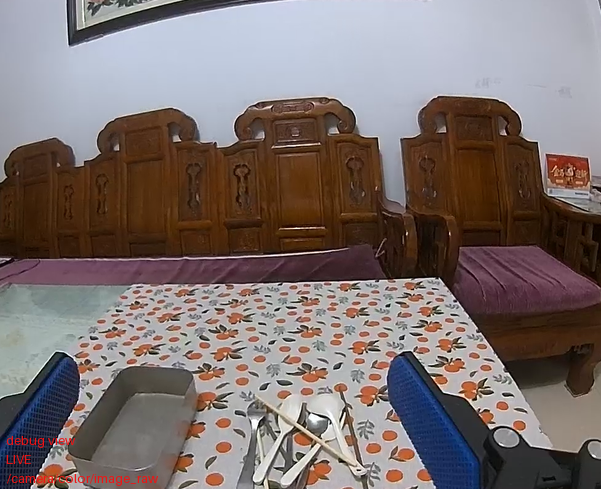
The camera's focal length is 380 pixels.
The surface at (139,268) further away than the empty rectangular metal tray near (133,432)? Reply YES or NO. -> YES
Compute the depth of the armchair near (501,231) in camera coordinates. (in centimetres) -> 152
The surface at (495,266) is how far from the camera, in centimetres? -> 124
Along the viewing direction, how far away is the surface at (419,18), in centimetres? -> 145
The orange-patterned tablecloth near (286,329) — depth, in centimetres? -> 74
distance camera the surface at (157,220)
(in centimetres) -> 163
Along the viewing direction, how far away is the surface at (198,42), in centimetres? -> 152
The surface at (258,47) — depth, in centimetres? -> 152
